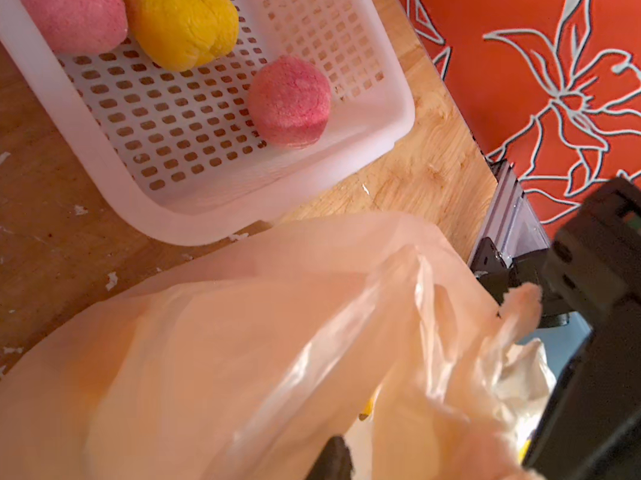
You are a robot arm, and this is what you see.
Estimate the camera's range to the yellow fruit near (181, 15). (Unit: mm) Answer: 287 mm
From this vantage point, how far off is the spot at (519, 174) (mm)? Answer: 724 mm
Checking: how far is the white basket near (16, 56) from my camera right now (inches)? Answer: 7.4 in
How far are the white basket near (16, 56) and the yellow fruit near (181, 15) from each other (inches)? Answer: 4.9 in
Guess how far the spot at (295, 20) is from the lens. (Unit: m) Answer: 0.384 m
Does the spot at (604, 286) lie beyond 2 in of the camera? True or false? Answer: true
